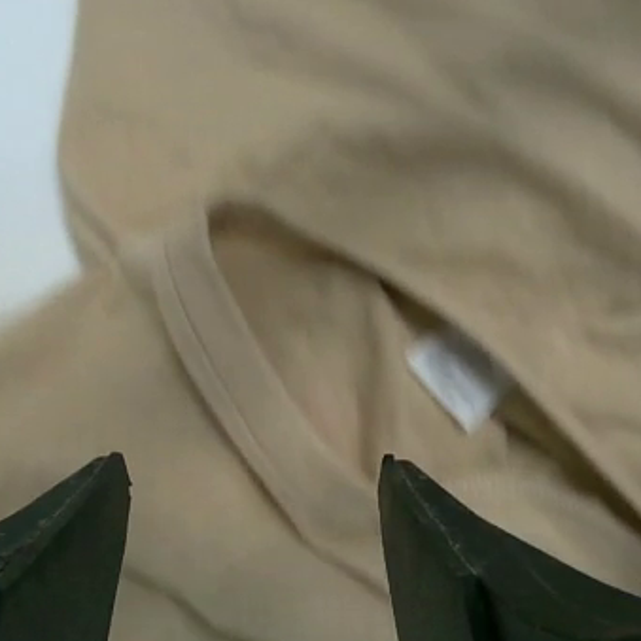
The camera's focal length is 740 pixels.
Distance, please: fingertips to the white care label. -> 12 cm
